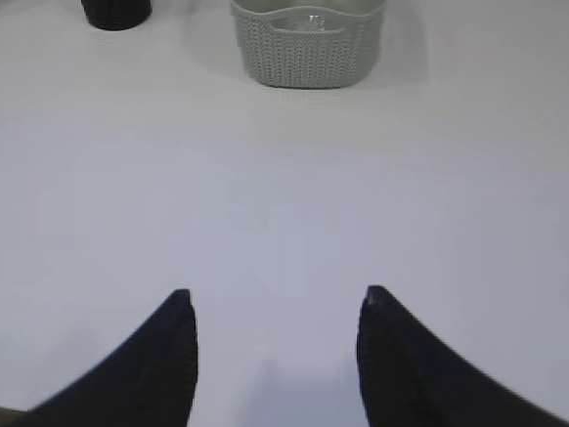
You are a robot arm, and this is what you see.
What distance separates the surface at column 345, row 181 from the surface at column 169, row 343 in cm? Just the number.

34.9

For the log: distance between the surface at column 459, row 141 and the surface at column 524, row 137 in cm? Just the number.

6.3

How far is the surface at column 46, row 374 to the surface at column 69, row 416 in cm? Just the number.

29.8

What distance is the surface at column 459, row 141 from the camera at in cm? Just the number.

45.8

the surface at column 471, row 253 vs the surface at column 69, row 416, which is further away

surface at column 471, row 253

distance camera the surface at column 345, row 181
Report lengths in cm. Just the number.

42.8

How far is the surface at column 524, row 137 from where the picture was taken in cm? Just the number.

46.1

